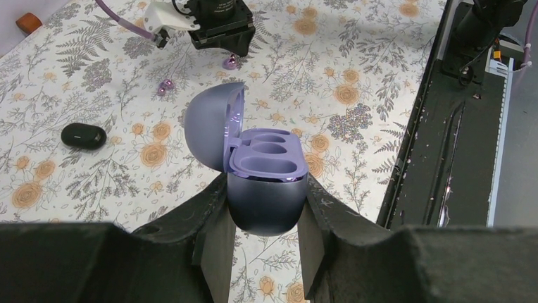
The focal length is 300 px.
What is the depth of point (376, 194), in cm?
43.2
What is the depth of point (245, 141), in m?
0.126
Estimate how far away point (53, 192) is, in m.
0.432
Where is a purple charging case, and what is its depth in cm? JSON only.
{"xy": [255, 154], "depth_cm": 10.5}
